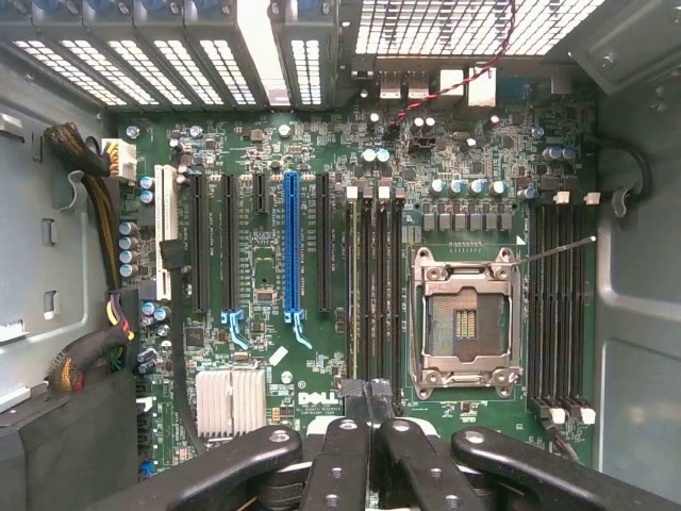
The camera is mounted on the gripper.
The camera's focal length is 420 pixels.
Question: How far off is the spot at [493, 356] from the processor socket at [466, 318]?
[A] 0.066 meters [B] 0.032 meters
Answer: B

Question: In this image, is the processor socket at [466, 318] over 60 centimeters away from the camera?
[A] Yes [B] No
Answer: B

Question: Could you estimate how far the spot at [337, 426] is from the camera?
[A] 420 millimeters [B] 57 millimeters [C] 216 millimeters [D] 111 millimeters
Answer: D

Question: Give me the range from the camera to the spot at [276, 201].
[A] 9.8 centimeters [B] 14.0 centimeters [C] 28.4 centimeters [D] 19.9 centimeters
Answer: C

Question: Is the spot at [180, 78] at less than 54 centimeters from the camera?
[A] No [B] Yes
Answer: B

